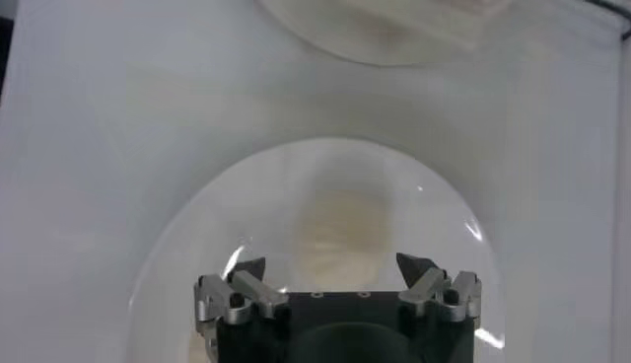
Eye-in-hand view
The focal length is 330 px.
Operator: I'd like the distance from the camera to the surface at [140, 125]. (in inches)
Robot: Approximately 9.4 in.
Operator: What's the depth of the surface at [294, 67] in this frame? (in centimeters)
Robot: Approximately 26.5 cm.
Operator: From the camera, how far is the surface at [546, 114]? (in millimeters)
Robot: Approximately 319 mm.
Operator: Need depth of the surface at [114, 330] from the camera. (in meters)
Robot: Approximately 0.227 m.
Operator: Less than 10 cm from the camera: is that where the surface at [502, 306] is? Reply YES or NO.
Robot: NO.
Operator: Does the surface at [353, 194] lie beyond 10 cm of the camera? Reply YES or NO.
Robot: YES.
